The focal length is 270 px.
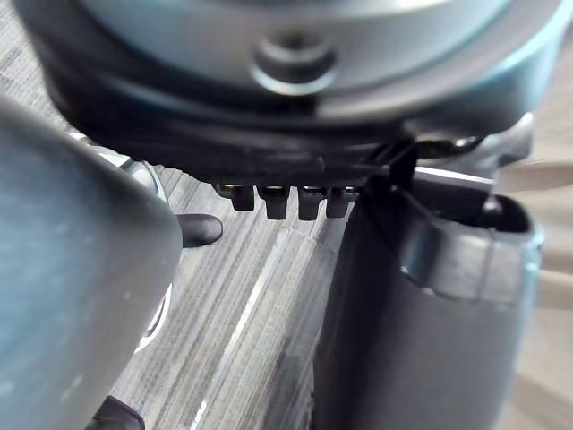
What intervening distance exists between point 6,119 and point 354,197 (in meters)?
0.112

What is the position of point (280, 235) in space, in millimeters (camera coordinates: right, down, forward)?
(-42, 13, 620)

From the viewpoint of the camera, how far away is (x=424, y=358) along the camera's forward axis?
50mm

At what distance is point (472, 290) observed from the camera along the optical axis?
0.046 m

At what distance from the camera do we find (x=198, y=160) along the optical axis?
0.065 meters

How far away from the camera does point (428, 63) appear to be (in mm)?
44

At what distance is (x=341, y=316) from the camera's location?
63mm

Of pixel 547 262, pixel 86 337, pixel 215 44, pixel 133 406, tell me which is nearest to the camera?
pixel 215 44

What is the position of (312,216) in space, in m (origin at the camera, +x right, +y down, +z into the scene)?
(0.008, -0.008, 0.156)

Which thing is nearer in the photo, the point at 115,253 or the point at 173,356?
the point at 115,253

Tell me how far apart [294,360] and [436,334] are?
0.646 meters

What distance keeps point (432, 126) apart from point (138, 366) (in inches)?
25.93

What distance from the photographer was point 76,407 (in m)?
0.077

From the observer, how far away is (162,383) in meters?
0.543

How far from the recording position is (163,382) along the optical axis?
54.4 centimetres

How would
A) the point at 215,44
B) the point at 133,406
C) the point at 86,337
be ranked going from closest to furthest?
the point at 215,44 → the point at 86,337 → the point at 133,406

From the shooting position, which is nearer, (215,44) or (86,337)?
(215,44)

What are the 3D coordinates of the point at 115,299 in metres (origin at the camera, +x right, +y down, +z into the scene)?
(-0.061, 0.023, 0.088)

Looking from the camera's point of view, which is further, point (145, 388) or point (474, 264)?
point (145, 388)

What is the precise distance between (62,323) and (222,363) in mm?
582

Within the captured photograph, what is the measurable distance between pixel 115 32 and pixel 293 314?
630 mm

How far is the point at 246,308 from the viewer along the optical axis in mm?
595

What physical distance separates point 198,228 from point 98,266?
0.469 m
